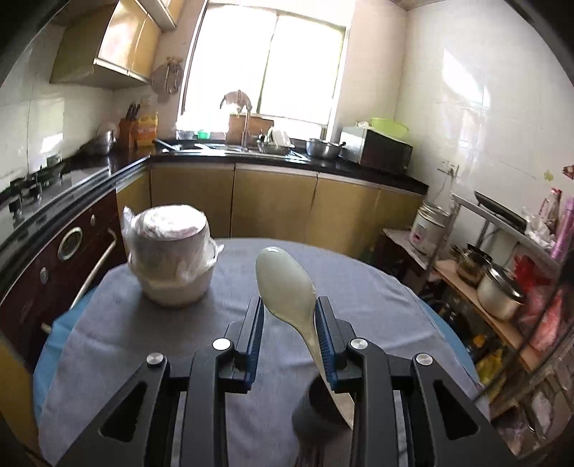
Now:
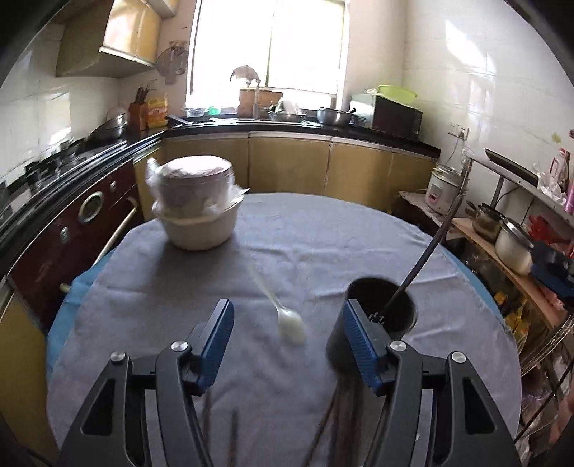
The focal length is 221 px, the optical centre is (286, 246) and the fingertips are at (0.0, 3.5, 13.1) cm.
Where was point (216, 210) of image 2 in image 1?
[188, 277]
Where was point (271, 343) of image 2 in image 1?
[241, 410]
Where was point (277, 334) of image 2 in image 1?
[246, 401]
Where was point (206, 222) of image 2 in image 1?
[178, 287]
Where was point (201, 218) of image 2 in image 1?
[173, 282]
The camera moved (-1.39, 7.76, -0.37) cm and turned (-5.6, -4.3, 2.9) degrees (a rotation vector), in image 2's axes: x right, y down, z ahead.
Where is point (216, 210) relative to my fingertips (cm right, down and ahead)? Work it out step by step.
In image 1: (188, 277)
Lens distortion: too large to triangulate
Depth: about 35.1 cm
Right of the camera: about -11.7 cm
Down from the camera: about -6.0 cm
Offset = (right, down, depth) - fingertips = (-11.7, -6.0, 35.1) - (0.0, 3.5, 13.1) = (-11.7, -9.5, 22.0) cm
Would the fingertips close on that exact spot? no
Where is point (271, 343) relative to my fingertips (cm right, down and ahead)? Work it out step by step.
In image 1: (241, 410)
Lens distortion: too large to triangulate
Depth: about 26.4 cm
Right of the camera: about -2.0 cm
Down from the camera: about 12.5 cm
Offset = (right, down, depth) - fingertips = (-2.0, 12.5, 26.4) - (0.0, 3.5, 13.1) = (-2.0, 9.0, 13.3) cm
Would the fingertips close on that exact spot? no
